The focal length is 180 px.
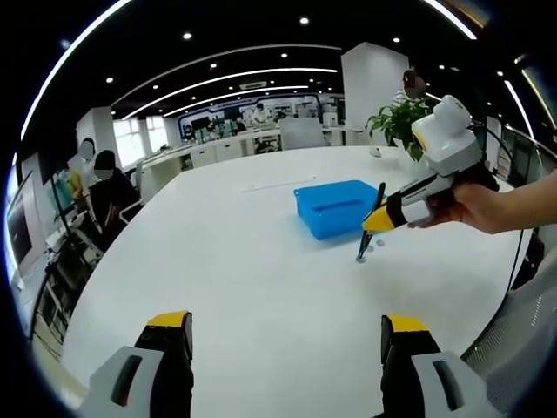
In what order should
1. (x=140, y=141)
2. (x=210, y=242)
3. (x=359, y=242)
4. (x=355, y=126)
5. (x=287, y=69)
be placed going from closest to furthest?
(x=359, y=242)
(x=210, y=242)
(x=355, y=126)
(x=287, y=69)
(x=140, y=141)

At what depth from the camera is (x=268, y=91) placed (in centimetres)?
431.2

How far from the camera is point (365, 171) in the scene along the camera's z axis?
608 millimetres

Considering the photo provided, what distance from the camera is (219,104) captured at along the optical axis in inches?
173.65

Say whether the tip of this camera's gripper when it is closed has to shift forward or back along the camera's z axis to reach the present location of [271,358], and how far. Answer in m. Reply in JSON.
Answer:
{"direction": "forward", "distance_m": 0.039}

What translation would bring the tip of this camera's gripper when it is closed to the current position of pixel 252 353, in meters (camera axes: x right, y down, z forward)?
(-0.041, 0.081, 0.044)

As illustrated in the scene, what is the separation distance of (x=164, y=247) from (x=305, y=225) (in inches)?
12.07

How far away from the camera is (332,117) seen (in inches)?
114.77

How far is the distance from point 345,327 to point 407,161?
2.553 feet

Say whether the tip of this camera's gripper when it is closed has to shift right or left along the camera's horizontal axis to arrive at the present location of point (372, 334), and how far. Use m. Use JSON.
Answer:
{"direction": "right", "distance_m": 0.091}

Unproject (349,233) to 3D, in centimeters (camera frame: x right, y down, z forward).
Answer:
(11.1, 1.7, 31.9)

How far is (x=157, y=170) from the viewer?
2.39m

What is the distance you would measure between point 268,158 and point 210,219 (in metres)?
0.59

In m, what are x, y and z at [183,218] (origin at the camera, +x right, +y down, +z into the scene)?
(-0.284, -0.017, 0.440)

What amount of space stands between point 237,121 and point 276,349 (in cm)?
542.9

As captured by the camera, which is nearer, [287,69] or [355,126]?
[355,126]

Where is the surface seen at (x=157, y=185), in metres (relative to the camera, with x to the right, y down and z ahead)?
(-2.142, -0.634, 2.429)

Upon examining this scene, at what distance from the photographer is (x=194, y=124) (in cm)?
414.5

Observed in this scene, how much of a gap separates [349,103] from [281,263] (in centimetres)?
355.2

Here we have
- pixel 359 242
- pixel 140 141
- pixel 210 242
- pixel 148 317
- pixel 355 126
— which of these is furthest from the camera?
pixel 140 141

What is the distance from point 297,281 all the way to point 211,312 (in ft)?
0.41

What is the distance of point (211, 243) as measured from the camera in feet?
1.10

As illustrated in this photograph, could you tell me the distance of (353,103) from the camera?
262.6 cm

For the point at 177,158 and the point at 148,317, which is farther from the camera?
the point at 177,158

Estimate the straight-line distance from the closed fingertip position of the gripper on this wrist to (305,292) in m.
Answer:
0.12

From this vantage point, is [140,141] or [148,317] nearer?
[148,317]

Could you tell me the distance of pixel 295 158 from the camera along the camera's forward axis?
0.82 m
